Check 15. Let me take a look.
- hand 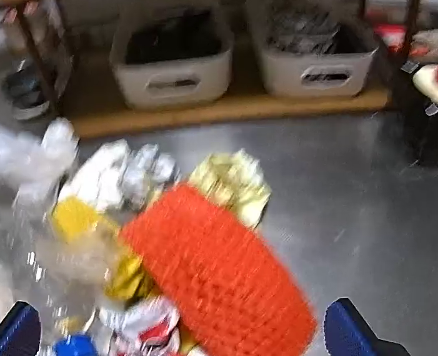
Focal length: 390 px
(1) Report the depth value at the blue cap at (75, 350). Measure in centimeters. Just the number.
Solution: 23.2
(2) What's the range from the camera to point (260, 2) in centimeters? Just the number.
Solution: 50.6
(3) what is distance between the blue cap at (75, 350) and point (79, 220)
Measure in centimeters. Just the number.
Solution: 12.3
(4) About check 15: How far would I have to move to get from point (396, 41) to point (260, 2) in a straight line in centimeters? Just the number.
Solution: 22.1
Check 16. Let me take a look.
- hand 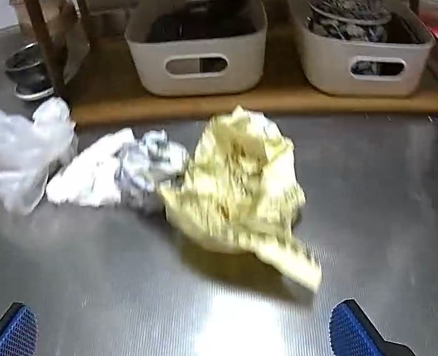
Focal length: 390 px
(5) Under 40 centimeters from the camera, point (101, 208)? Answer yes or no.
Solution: yes
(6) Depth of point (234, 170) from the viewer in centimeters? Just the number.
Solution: 24.5
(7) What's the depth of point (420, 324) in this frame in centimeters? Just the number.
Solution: 20.8
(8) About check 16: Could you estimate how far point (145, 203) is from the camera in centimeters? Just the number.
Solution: 26.6
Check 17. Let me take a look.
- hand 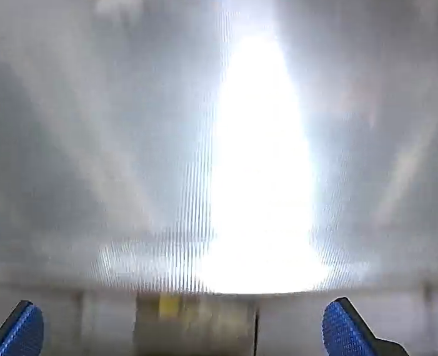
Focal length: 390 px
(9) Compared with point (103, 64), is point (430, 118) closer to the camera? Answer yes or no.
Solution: yes
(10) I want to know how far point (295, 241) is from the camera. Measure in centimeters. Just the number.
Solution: 15.5
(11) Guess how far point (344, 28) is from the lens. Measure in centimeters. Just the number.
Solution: 22.4
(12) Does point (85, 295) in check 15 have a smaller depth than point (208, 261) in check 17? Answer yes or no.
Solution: no
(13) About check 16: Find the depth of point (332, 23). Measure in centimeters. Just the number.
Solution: 32.9
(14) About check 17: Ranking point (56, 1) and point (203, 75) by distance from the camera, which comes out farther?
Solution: point (56, 1)
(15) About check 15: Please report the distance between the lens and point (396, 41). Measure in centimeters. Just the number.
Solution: 53.0
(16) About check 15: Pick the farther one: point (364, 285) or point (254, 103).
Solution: point (254, 103)
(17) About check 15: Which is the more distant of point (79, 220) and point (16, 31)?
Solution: point (16, 31)
